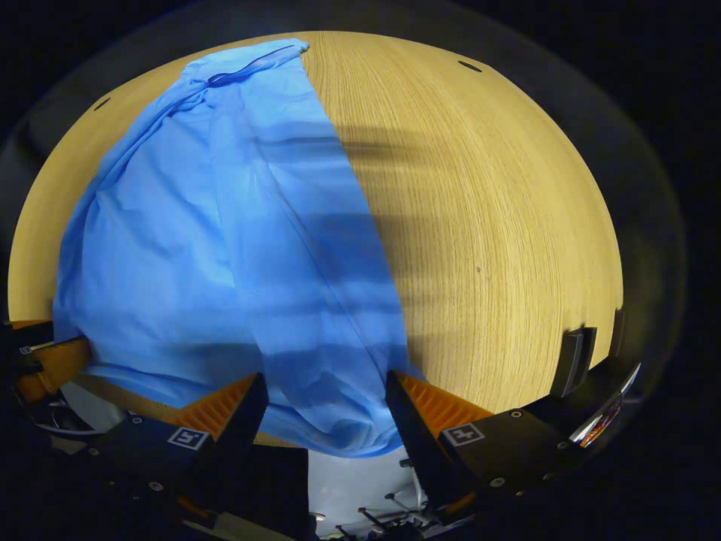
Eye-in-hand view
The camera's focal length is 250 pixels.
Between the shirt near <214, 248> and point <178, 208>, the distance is 5.1 cm.
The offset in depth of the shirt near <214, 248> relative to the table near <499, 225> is -4.0 cm.
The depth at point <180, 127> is 13.9 cm.
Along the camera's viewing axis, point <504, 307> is 16.7 cm out.
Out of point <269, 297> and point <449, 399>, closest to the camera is point <449, 399>.
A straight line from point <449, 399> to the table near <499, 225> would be 15.2 cm long.
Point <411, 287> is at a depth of 15.8 cm.
